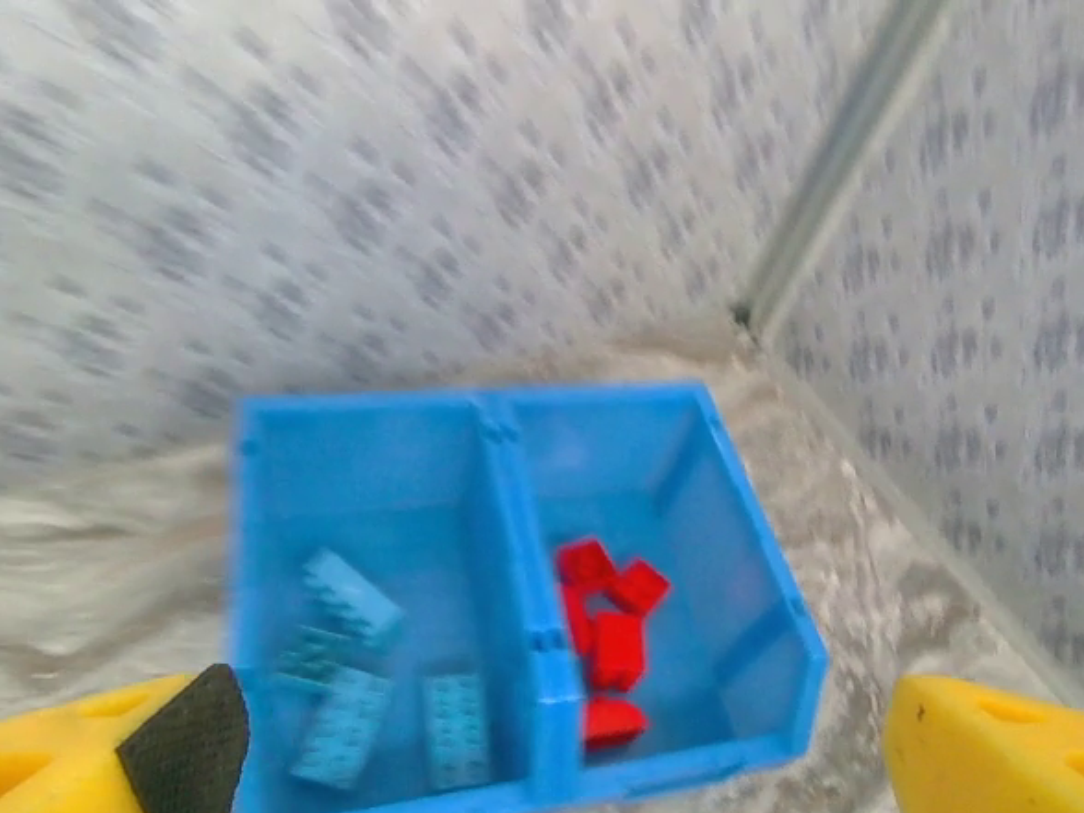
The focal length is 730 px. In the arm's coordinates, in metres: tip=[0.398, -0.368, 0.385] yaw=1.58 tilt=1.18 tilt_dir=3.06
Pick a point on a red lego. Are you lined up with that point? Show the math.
Red lego: at (618, 655)
Where the gripper would land, going straight down: below the picture
Offset right in the picture ≈ 0.105 m
Offset up in the picture ≈ 0.166 m
Picture right, in the arm's axes = (cos(yaw), sin(yaw)) = (cos(1.58), sin(1.58)) = (-0.009, 1.000)
Picture up, in the arm's axes = (-sin(yaw), cos(yaw)) = (-1.000, -0.009)
Move = offset right · picture right + offset up · picture up = 0.105 · (-0.009, 1.000) + 0.166 · (-1.000, -0.009) = (-0.167, 0.104) m
New position = tip + move = (0.398, -0.368) + (-0.167, 0.104) = (0.231, -0.264) m
Distance to move = √((-0.167)² + 0.104²) = 0.197 m
Lined up (within 0.02 m)? 0.197 ≥ 0.02, so no
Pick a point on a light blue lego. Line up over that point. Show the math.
Light blue lego: at (454, 699)
Where the gripper would land, going straight down: below the picture
Offset right in the picture ≈ 0.007 m
Offset up in the picture ≈ 0.136 m
Picture right, in the arm's axes = (cos(yaw), sin(yaw)) = (cos(1.58), sin(1.58)) = (-0.009, 1.000)
Picture up, in the arm's axes = (-sin(yaw), cos(yaw)) = (-1.000, -0.009)
Move = offset right · picture right + offset up · picture up = 0.007 · (-0.009, 1.000) + 0.136 · (-1.000, -0.009) = (-0.136, 0.006) m
New position = tip + move = (0.398, -0.368) + (-0.136, 0.006) = (0.262, -0.362) m
Distance to move = √((-0.136)² + 0.006²) = 0.136 m
Lined up before the move (within 0.02 m)? 0.136 ≥ 0.02, so no
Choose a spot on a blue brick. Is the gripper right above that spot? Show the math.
Blue brick: at (351, 600)
Where the gripper would land, going straight down: below the picture
Offset right in the picture ≈ -0.062 m
Offset up in the picture ≈ 0.187 m
Picture right, in the arm's axes = (cos(yaw), sin(yaw)) = (cos(1.58), sin(1.58)) = (-0.009, 1.000)
Picture up, in the arm's axes = (-sin(yaw), cos(yaw)) = (-1.000, -0.009)
Move = offset right · picture right + offset up · picture up = -0.062 · (-0.009, 1.000) + 0.187 · (-1.000, -0.009) = (-0.186, -0.064) m
New position = tip + move = (0.398, -0.368) + (-0.186, -0.064) = (0.212, -0.432) m
Distance to move = √((-0.186)² + (-0.064)²) = 0.197 m
Lined up (within 0.02 m)? 0.197 ≥ 0.02, so no
